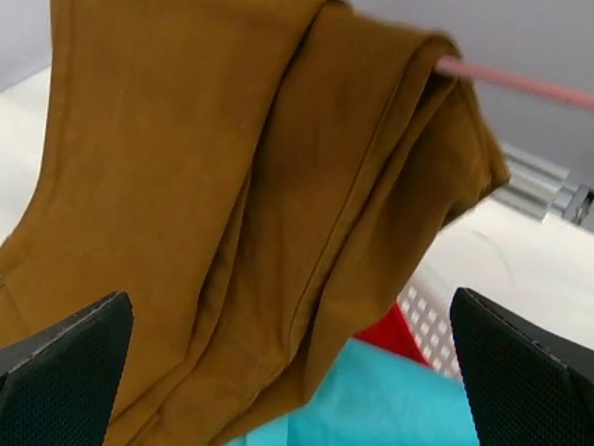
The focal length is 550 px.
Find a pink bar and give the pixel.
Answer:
[569,97]

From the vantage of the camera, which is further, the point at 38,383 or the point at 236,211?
the point at 236,211

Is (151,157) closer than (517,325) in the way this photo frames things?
No

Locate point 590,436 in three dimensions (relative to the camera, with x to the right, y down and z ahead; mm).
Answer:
(45, 33, 81)

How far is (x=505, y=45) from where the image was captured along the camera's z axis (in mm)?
580

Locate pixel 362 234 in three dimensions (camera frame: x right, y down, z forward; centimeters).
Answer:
(2.4, 0.4, 20.0)

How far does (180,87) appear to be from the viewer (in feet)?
0.83

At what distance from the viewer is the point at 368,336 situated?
352mm

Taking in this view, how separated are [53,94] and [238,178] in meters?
0.18

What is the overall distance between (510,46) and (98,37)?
441mm

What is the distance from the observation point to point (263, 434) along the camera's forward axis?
274 mm

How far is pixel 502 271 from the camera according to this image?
49.2 cm

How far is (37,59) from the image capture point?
72.5cm

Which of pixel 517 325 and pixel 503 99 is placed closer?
pixel 517 325

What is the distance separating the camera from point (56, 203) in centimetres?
35.1

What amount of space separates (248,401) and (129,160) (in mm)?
140

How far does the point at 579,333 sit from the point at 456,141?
13.71 inches

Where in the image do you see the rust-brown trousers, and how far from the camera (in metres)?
[249, 181], 0.231 metres

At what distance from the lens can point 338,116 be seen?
19.5 centimetres
